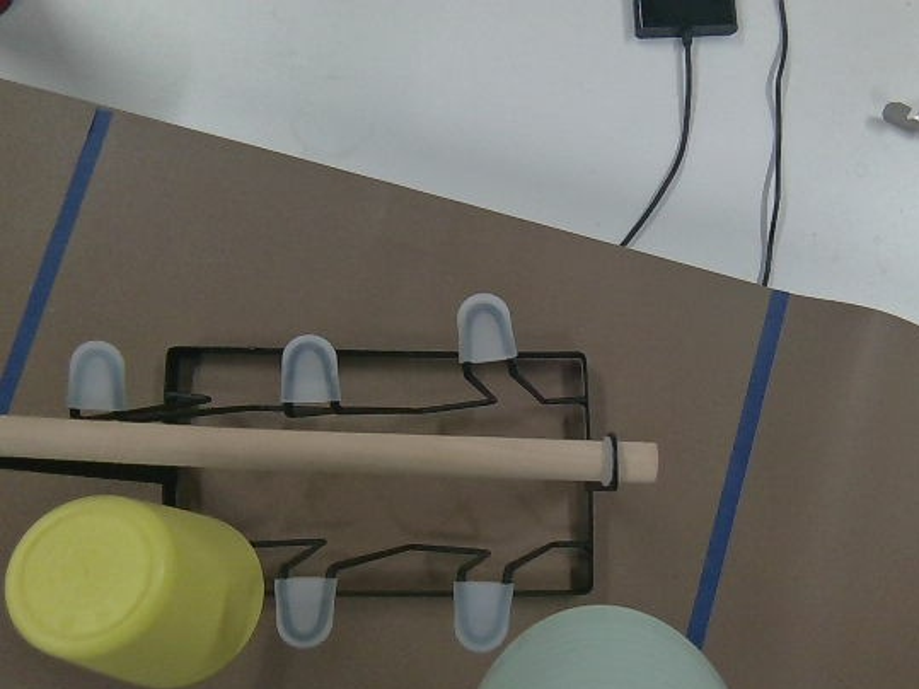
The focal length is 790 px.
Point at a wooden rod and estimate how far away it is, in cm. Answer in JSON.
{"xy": [43, 439], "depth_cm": 26.3}
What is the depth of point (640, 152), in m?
0.551
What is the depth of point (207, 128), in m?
0.532
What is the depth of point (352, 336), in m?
0.433
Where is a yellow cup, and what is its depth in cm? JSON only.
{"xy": [138, 592], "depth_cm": 26.3}
